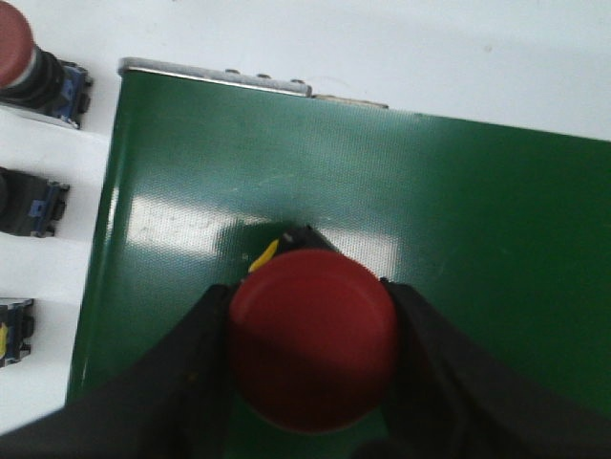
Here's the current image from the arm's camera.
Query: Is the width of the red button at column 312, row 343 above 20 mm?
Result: Yes.
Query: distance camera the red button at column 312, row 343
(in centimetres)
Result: 10.0
